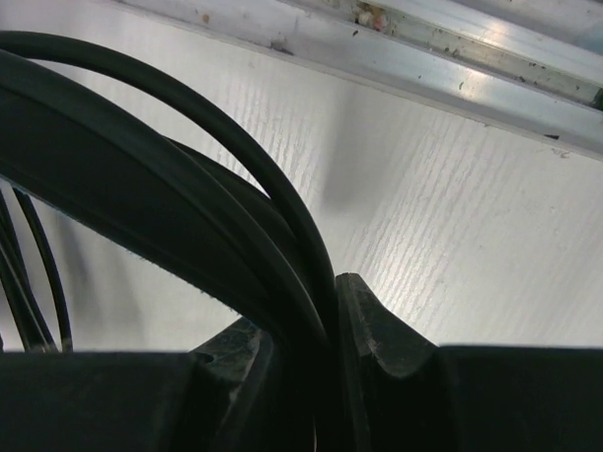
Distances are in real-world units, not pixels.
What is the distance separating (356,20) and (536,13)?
0.240 feet

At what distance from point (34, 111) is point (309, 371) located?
7.8cm

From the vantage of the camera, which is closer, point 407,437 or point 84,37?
point 407,437

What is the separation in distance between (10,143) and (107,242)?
0.115 metres

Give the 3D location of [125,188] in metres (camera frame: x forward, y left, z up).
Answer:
(0.086, 0.034, 0.007)

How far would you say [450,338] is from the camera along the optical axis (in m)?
0.193

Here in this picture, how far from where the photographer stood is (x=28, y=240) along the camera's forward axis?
195 millimetres

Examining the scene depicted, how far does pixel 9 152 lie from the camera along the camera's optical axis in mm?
83

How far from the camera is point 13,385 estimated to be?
0.033 m

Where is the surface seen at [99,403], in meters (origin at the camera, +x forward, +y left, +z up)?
(0.032, 0.014, -0.013)

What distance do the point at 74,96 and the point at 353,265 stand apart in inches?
4.98

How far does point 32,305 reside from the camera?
6.31 inches

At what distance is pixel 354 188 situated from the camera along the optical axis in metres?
0.169

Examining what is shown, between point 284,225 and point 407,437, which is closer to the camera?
point 407,437

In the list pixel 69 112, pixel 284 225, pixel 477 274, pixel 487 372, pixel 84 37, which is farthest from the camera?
pixel 477 274

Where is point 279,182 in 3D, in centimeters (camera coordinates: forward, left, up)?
(11.0, 0.5, 1.1)

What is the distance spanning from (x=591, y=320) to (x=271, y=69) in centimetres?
17.4

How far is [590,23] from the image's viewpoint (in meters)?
0.162

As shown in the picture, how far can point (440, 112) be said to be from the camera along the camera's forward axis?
0.154 m

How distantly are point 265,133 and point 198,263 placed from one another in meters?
0.090

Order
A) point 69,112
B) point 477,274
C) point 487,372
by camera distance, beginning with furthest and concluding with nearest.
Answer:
1. point 477,274
2. point 69,112
3. point 487,372

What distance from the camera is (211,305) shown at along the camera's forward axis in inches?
7.83

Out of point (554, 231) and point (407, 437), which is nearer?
point (407, 437)
